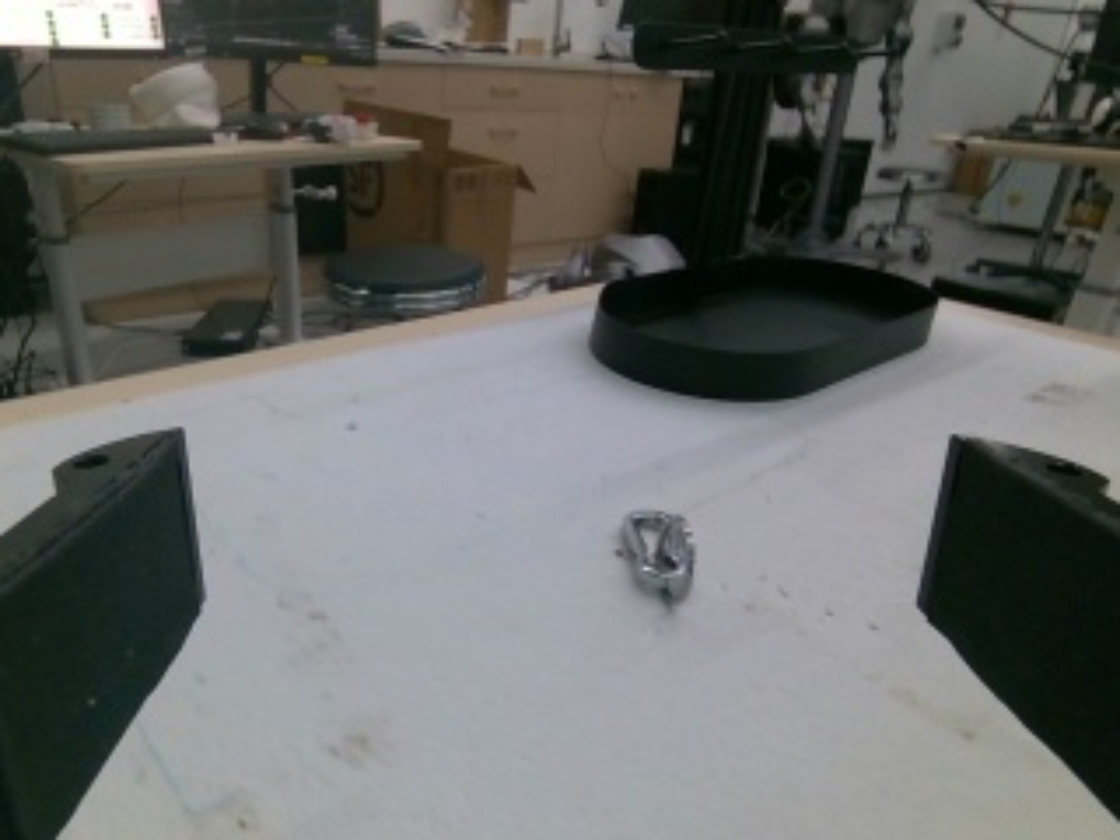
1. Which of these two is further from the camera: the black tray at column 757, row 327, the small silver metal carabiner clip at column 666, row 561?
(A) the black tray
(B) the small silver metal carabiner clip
A
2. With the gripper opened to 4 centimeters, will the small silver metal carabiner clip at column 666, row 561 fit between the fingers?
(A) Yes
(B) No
A
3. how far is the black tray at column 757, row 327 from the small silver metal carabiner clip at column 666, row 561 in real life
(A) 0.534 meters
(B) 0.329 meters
B
